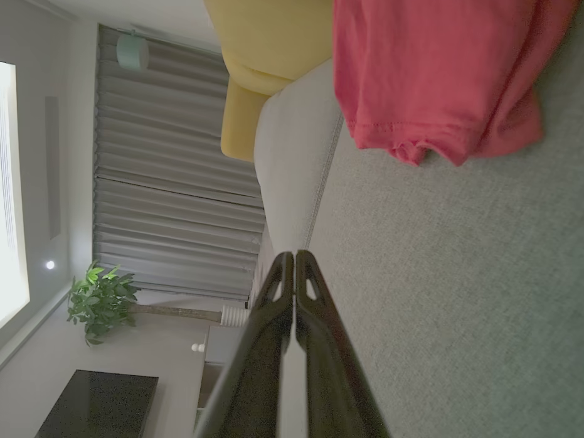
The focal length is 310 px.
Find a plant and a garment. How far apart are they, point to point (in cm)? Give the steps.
Plant: at (100, 299), depth ≈ 310.1 cm
Garment: at (436, 68), depth ≈ 15.2 cm
Offset across the image ≈ 214.0 cm
Depth offset = 310.1 - 15.2 = 294.9 cm
Total distance = √(offset across the image² + depth offset²) = √(214.0² + 294.9²) = 364.4 cm
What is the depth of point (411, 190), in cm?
20.3
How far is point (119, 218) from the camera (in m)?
3.678
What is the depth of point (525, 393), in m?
0.119
